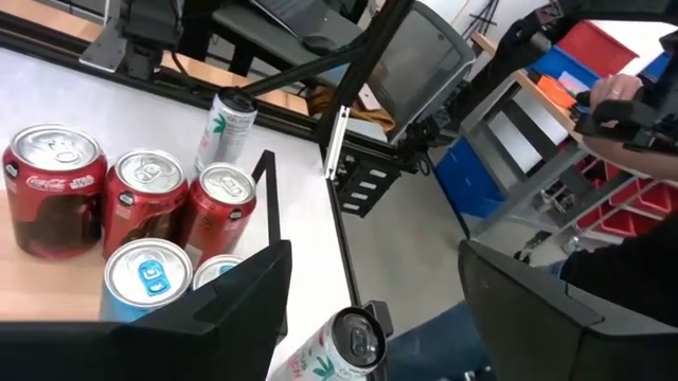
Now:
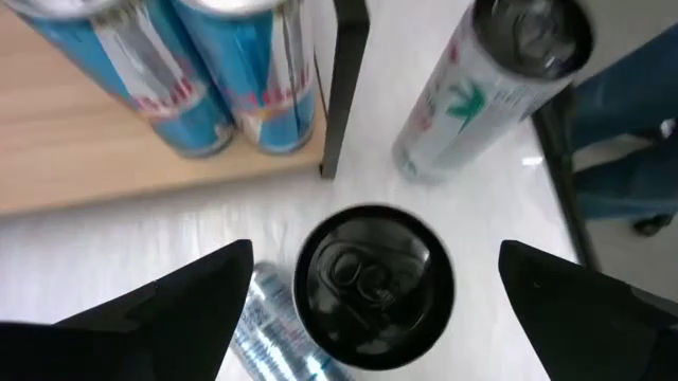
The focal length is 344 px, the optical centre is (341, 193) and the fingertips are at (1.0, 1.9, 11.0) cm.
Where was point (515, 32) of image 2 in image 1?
[351, 338]
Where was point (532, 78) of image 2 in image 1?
[357, 366]
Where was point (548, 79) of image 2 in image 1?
[365, 366]
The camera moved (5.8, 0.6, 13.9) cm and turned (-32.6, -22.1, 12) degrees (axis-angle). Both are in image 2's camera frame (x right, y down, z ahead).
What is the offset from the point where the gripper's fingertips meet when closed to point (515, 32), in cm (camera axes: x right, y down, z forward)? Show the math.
Same point in image 1: (351, 338)
Lens distortion: small
Corrected for the turn = (351, 338) rotated by (32.6, 22.1, -12) degrees = (501, 116)
Disparity in y = 116 − 32 = 84 px
Pixels from centre = 116 − 193 = -77 px
Depth = (focal length × move down − pixels from centre × move ahead) ÷ disparity = (344 × 0.6 − (-77) × 13.9) ÷ 84 = (206.4 − (-1070.3)) ÷ 84 = 1276.7 ÷ 84 = 15.2 cm
Right of the camera = (x − centre x) × depth ÷ focal length = (515 − 341) × 15.2 ÷ 344 = 7.7 cm
Down from the camera = (y − centre y) × depth ÷ focal length = (32 − 193) × 15.2 ÷ 344 = -7.1 cm
From the fingertips = (right, down, depth) − fingertips = (7.7, -7.1, 15.2) − (1.0, 1.9, 11.0) = (6.7, -9.0, 4.2) cm
Is that point where the fingertips would close? no
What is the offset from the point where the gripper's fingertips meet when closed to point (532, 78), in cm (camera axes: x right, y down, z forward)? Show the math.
Same point in image 1: (357, 366)
Lens distortion: small
Corrected for the turn = (357, 366) rotated by (32.6, 22.1, -12) degrees = (509, 141)
Disparity in y = 141 − 78 = 63 px
Pixels from centre = 141 − 193 = -52 px
Depth = (focal length × move down − pixels from centre × move ahead) ÷ disparity = (344 × 0.6 − (-52) × 13.9) ÷ 63 = (206.4 − (-722.8)) ÷ 63 = 929.2 ÷ 63 = 14.7 cm
Right of the camera = (x − centre x) × depth ÷ focal length = (532 − 341) × 14.7 ÷ 344 = 8.2 cm
Down from the camera = (y − centre y) × depth ÷ focal length = (78 − 193) × 14.7 ÷ 344 = -4.9 cm
From the fingertips = (right, down, depth) − fingertips = (8.2, -4.9, 14.7) − (1.0, 1.9, 11.0) = (7.2, -6.8, 3.7) cm
Is that point where the fingertips would close? no
